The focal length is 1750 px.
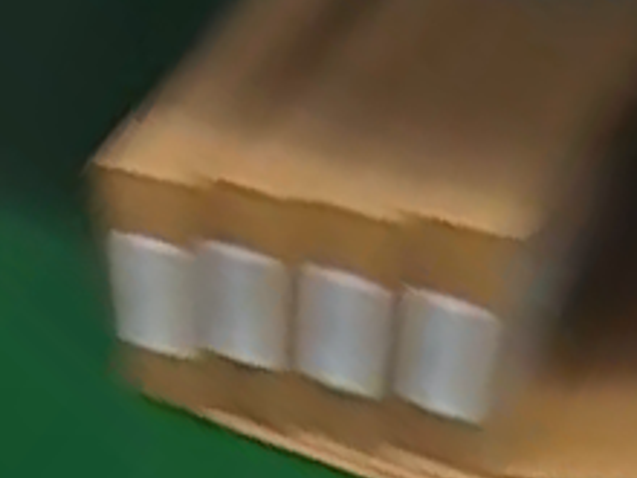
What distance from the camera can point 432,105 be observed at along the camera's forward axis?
46.6cm

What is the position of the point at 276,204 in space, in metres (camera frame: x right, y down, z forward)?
(-0.010, -0.009, 0.432)

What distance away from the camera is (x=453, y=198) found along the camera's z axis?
16.93 inches

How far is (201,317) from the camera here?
0.465m

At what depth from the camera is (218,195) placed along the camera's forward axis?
0.435m

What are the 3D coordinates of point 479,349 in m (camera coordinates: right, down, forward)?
(0.040, 0.027, 0.443)

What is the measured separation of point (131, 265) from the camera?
1.509 feet

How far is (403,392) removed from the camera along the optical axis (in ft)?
1.497

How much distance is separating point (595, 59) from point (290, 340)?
4.25 inches

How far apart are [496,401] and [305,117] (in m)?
0.089

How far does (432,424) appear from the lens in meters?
0.468

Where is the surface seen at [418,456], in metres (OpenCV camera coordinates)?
(0.026, 0.058, 0.474)

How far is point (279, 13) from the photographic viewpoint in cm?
48.7

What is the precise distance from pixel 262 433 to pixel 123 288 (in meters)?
0.055

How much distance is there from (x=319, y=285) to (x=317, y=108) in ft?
0.159

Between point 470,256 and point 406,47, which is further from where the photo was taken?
point 406,47

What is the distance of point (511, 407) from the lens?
467 mm

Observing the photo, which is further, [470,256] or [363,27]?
[363,27]

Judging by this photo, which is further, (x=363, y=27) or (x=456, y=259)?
(x=363, y=27)
